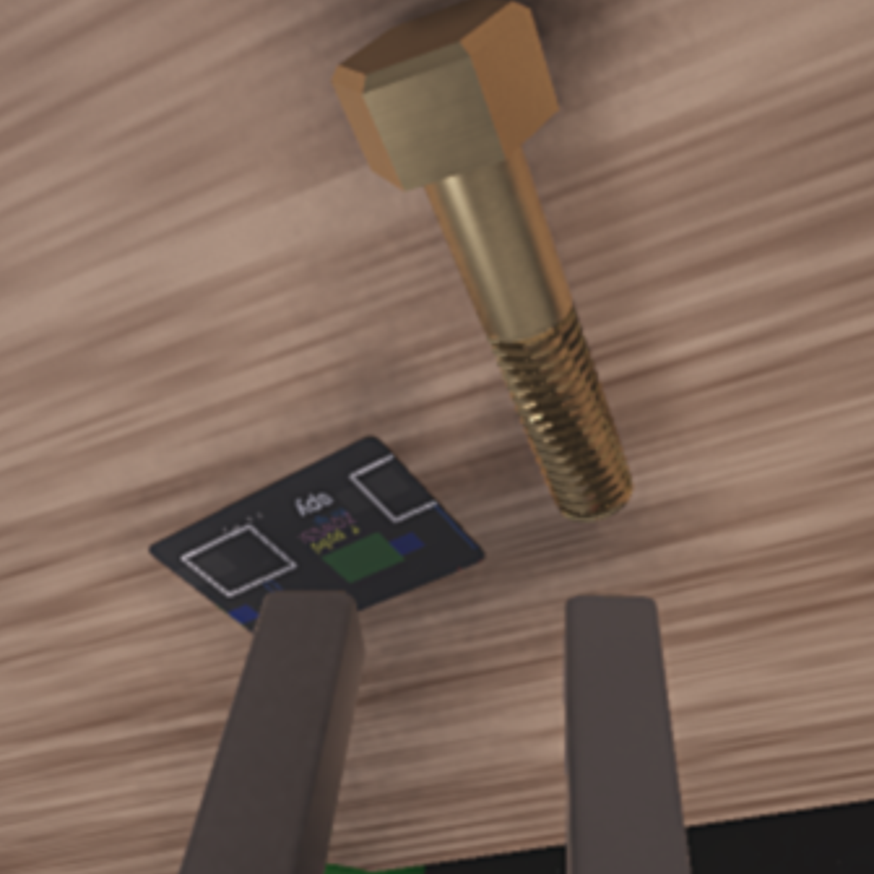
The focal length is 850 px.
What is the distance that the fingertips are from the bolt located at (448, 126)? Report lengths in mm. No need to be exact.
77 mm.
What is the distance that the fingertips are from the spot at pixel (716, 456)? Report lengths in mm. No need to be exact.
121 mm.
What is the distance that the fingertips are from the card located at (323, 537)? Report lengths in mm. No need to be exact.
137 mm.
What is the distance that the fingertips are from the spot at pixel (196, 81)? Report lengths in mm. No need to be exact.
118 mm.
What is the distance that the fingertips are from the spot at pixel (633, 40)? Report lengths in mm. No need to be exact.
109 mm.
